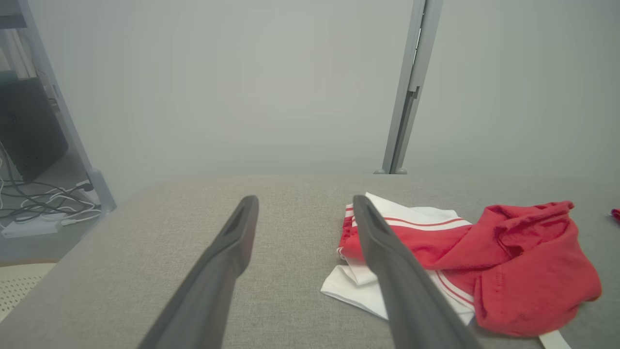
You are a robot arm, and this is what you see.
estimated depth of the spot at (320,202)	0.384 m
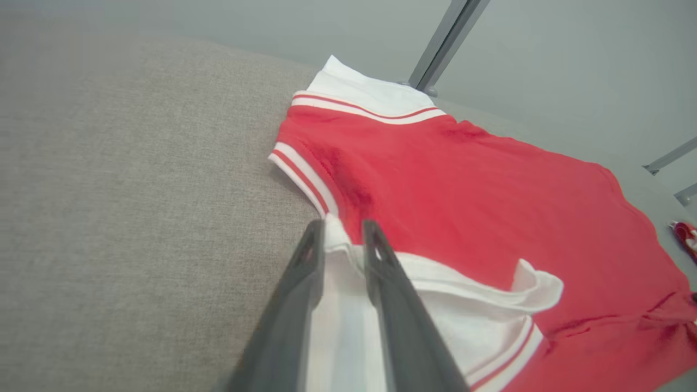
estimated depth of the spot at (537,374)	0.143 m
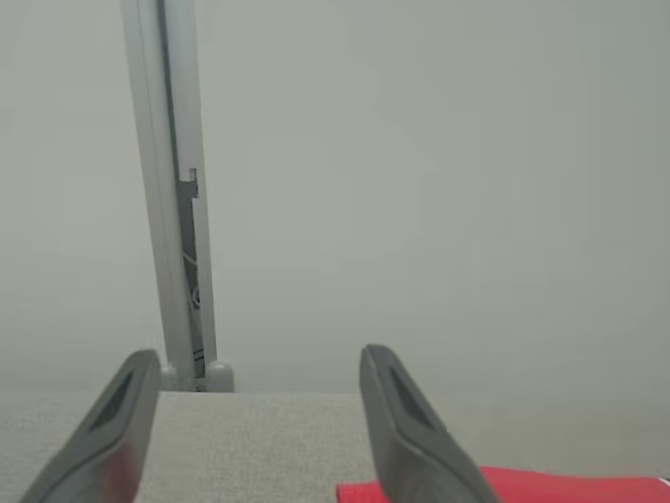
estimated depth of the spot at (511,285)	0.648 m
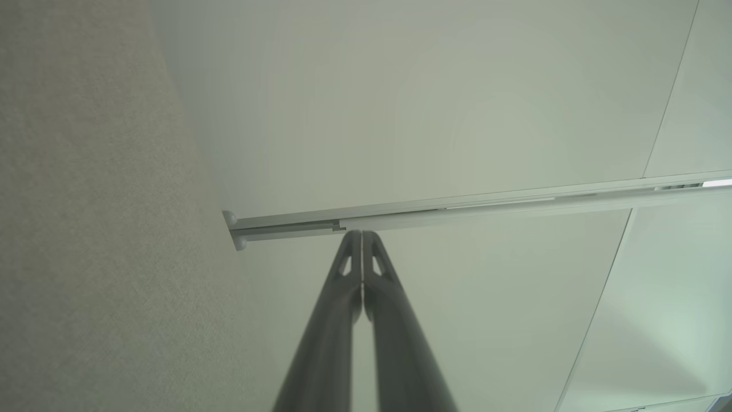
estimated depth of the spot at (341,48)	0.520 m
